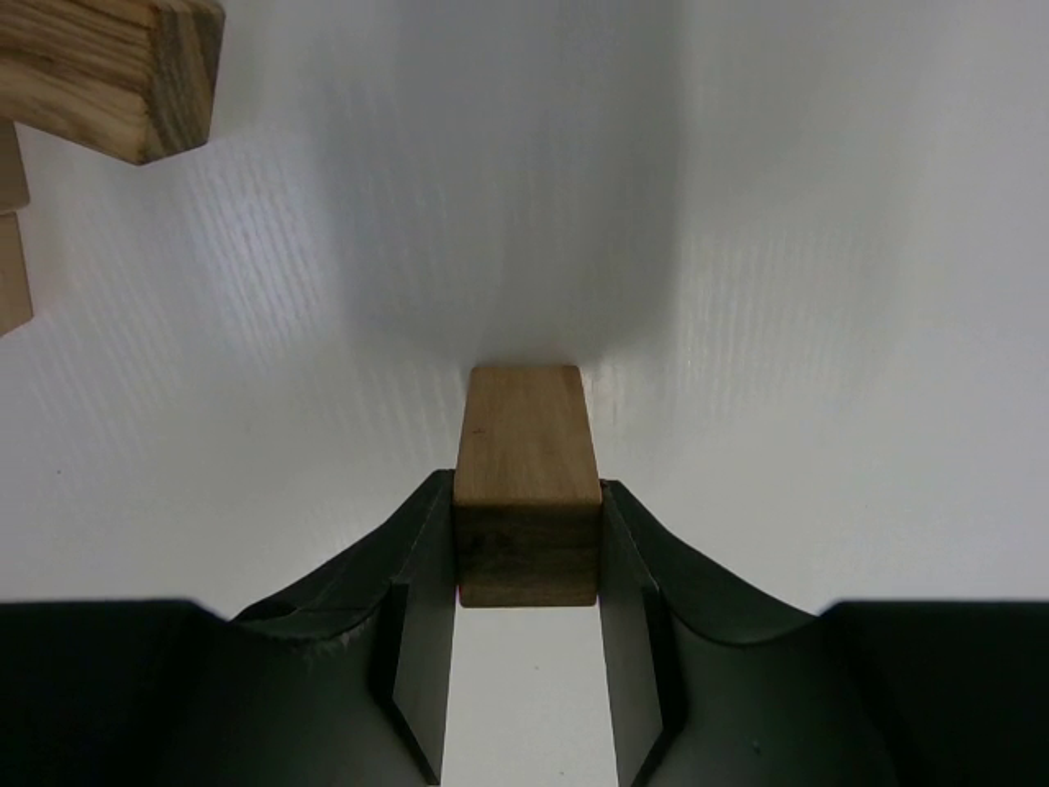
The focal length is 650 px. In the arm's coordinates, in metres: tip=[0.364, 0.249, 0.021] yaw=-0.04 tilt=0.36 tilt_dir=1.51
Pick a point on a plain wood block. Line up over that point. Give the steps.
Plain wood block: at (17, 307)
Going straight down, the gripper lands at: (524, 495)
Gap right in the picture ≈ -0.128 m
Gap up in the picture ≈ 0.034 m
Picture right, in the arm's axes = (cos(yaw), sin(yaw)) = (cos(-0.04), sin(-0.04)) = (0.999, -0.040)
Picture up, in the arm's axes = (-sin(yaw), cos(yaw)) = (0.040, 0.999)
Move = gap right · picture right + gap up · picture up = -0.128 · (0.999, -0.040) + 0.034 · (0.040, 0.999) = (-0.127, 0.039) m
Goal = tip + move = (0.364, 0.249) + (-0.127, 0.039) = (0.237, 0.288) m
Length of the move = √((-0.127)² + 0.039²) = 0.133 m
Lined up to begin with (within 0.02 m)? 0.133 ≥ 0.02, so no
